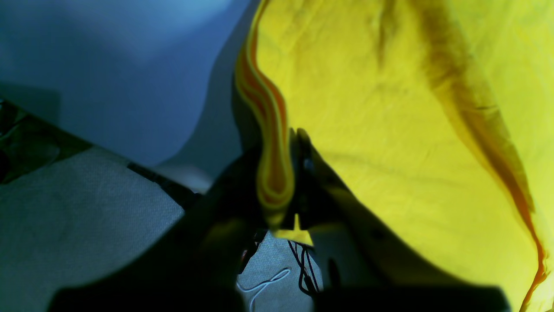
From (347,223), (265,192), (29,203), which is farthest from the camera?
(29,203)

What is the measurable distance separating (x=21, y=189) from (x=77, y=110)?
81.0cm

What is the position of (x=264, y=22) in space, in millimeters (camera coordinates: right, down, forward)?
(-8, -63, 109)

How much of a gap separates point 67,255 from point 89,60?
87.8 cm

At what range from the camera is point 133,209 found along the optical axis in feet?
2.34

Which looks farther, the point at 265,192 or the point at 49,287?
the point at 49,287

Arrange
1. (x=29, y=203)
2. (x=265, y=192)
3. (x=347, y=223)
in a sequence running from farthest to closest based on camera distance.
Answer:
(x=29, y=203) → (x=265, y=192) → (x=347, y=223)

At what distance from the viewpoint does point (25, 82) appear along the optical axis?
8.5cm

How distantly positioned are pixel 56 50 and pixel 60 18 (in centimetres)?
1.1

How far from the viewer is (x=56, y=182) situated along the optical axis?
63.5 cm

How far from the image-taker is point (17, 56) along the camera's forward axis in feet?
0.27

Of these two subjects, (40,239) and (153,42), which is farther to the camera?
(40,239)

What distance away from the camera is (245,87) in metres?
0.11

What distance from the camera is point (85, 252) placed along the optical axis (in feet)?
2.29

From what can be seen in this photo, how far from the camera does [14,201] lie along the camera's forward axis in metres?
0.61

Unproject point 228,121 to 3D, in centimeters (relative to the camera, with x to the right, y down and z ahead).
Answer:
(-2.6, -1.8, 11.3)

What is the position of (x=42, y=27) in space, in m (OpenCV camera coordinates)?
(-0.087, -0.048, 0.083)

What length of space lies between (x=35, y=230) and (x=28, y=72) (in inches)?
33.45

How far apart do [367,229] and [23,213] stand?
930 millimetres

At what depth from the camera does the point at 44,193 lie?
2.074ft

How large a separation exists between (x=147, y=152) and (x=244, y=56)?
6.1 cm

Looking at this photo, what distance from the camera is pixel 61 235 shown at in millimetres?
669

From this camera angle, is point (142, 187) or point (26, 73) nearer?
point (26, 73)
